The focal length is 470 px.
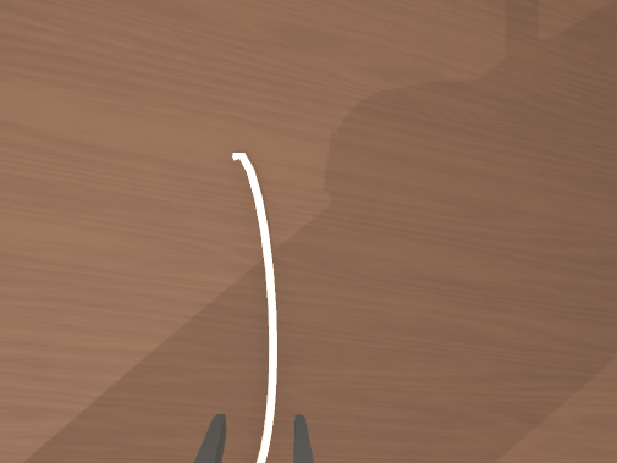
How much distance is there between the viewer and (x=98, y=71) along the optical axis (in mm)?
283

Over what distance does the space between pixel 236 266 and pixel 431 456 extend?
0.18 metres

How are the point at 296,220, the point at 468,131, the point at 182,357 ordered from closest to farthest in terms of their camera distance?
the point at 182,357, the point at 296,220, the point at 468,131

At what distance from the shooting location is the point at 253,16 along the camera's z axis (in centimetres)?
31.1

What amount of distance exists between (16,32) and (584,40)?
412 mm

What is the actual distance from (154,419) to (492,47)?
35.2cm

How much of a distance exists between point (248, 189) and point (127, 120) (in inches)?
3.30

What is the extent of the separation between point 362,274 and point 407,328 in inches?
1.93

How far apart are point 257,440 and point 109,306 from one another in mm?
121

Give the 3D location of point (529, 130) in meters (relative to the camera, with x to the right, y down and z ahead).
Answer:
(0.170, -0.078, 0.361)

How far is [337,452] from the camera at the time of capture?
301 millimetres

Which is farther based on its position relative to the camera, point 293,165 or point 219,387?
point 293,165

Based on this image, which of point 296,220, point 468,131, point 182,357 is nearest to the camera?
point 182,357

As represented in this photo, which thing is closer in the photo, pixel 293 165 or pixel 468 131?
pixel 293 165

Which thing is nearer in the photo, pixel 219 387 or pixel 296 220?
pixel 219 387

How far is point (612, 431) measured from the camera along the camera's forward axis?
0.36m

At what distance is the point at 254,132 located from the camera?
12.01 inches

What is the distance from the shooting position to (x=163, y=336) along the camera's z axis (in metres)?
0.28

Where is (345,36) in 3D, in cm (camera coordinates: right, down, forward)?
(2.6, -13.7, 32.7)

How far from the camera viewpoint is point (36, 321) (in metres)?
0.26

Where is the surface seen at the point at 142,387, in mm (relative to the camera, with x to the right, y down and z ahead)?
(-97, 92, 275)

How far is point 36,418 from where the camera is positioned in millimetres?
259

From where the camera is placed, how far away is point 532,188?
357mm
